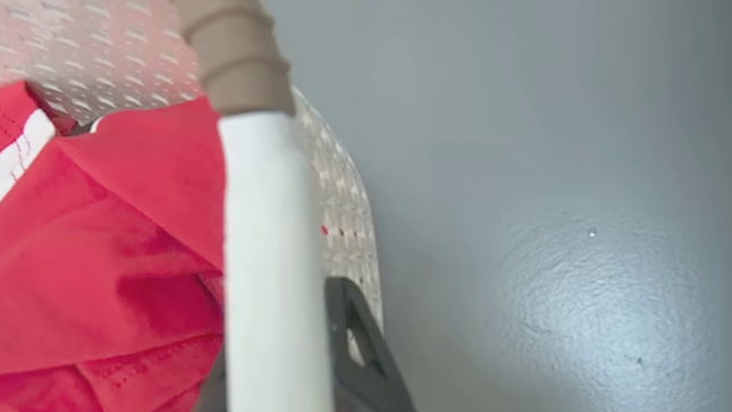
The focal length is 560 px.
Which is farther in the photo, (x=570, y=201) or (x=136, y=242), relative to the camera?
(x=570, y=201)

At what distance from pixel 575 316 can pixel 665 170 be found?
0.186ft

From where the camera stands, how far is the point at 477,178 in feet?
0.713

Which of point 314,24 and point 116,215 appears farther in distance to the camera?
point 314,24

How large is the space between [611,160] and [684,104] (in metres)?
0.028

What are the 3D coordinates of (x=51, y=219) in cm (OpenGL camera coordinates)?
(-9.0, -0.4, -14.9)

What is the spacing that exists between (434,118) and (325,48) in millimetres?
56

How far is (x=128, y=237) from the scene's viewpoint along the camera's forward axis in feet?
0.461

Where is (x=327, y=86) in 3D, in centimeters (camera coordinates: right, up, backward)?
(-1.6, 4.9, -23.5)

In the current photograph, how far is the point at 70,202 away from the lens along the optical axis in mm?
151

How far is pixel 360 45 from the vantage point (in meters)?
0.236

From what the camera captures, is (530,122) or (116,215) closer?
(116,215)

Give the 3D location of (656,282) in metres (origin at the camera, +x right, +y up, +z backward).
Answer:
(0.095, -0.026, -0.197)

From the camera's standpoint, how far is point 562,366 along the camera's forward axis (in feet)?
0.656

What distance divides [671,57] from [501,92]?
2.17 inches

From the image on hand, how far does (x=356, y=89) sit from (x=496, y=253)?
86 mm

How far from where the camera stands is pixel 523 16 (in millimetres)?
221

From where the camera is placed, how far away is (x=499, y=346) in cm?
20.5

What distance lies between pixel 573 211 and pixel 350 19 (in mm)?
116

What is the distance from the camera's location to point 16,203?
0.512 feet

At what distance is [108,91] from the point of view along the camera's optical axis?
17.3cm
